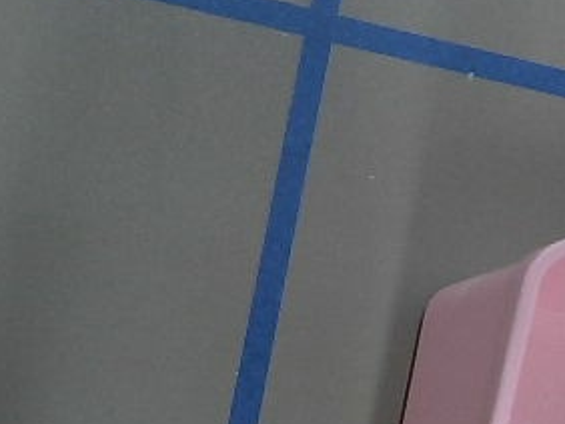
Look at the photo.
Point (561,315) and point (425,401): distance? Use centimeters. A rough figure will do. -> Approximately 7 centimeters.
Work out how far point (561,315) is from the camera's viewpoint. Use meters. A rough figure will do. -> The depth is 0.33 meters.
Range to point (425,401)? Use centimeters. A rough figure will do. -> The depth is 29 centimeters.
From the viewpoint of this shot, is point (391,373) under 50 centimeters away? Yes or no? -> Yes.
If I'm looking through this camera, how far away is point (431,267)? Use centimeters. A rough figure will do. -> It's 33 centimeters away.
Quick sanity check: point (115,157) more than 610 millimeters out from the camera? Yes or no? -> No.
